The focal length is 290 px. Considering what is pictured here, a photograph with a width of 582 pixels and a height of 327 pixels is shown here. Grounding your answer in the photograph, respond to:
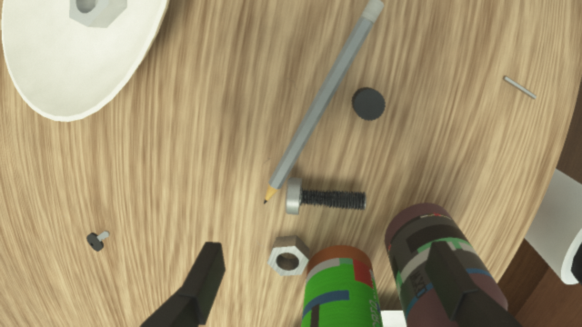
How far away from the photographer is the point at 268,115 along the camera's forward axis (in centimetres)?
17.4

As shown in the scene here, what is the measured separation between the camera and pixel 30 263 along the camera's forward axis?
10.78 inches

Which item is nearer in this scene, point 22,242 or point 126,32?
point 126,32

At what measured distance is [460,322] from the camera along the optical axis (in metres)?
0.083

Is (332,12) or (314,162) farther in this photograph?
(314,162)

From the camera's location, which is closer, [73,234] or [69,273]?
[73,234]

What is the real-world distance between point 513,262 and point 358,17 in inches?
55.53

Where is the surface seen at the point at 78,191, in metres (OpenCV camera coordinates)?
(-0.192, 0.025, 0.213)

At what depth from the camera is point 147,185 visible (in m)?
0.200

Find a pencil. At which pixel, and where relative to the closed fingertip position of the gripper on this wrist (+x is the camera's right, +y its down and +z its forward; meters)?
(325, 95), offset (0.003, -0.079, 0.039)

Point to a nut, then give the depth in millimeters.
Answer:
[288,263], 202 millimeters

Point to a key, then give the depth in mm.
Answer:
(97, 240), 225 mm

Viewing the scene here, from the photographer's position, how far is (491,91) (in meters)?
0.152

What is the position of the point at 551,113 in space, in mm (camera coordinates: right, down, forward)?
(189, -36, 148)

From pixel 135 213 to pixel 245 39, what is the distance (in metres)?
0.160

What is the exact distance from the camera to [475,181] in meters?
0.173

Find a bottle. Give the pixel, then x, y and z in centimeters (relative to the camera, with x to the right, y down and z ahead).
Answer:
(411, 258), at (6.6, 5.2, 14.4)

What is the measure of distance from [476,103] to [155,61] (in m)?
0.210

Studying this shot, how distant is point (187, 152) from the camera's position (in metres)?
0.187

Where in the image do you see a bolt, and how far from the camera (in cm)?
(323, 198), 17.0 cm

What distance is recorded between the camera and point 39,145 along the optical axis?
0.203m

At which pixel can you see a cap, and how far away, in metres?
[368,104], 0.151 metres
